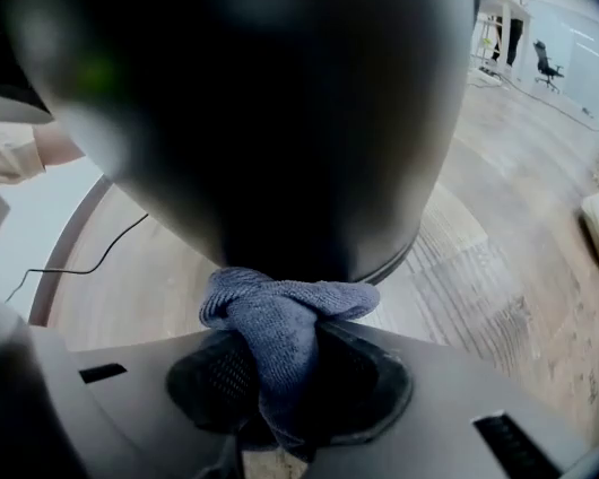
Of the spot at pixel (436, 206) and the spot at pixel (388, 302), the camera is closer to the spot at pixel (388, 302).
The z-distance from the camera to the spot at pixel (201, 268) is 166 millimetres.
In camera coordinates, the cloth seen at (277, 308) has a depth of 60 millimetres.
The distance from the cloth seen at (277, 308) to the spot at pixel (388, 302) is 90 millimetres.
